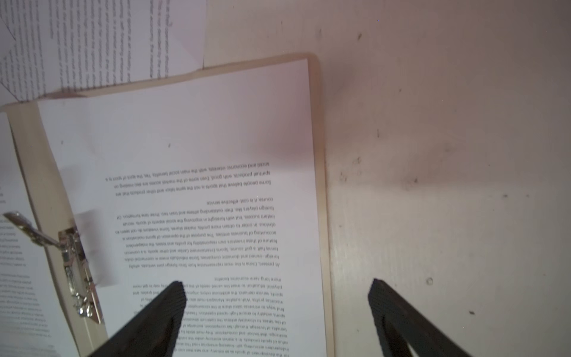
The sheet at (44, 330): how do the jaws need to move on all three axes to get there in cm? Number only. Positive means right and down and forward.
-25.7, 15.6, 6.8

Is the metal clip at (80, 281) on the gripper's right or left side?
left

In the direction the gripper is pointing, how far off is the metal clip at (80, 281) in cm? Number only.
6.8

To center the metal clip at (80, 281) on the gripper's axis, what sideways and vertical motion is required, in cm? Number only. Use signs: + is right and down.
-18.4, 8.1

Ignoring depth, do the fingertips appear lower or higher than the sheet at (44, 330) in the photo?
higher

